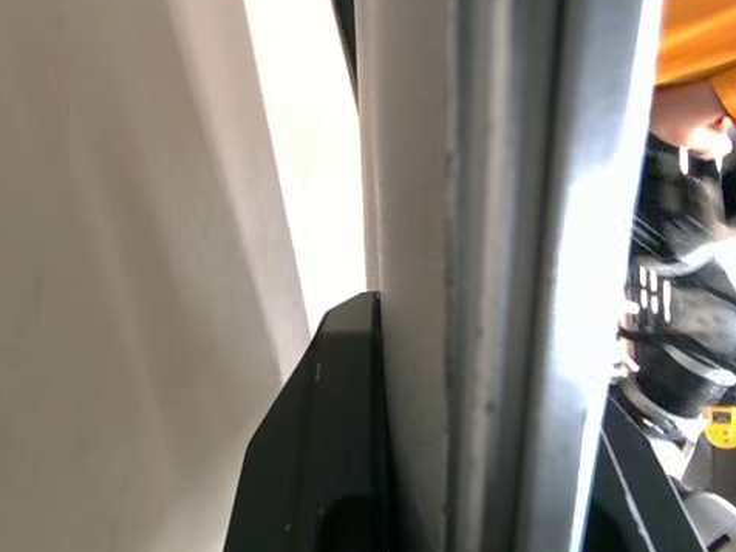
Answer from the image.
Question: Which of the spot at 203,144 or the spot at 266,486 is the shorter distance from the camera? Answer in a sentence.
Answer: That would be the spot at 266,486.

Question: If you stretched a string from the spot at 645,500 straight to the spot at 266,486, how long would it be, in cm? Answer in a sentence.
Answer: They're about 3.9 centimeters apart.

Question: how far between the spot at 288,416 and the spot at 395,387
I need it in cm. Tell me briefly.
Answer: 1.2 centimeters

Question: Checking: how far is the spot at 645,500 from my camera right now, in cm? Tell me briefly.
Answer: 6.4 centimeters.

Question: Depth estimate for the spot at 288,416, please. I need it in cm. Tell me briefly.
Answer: Roughly 6.7 centimeters.

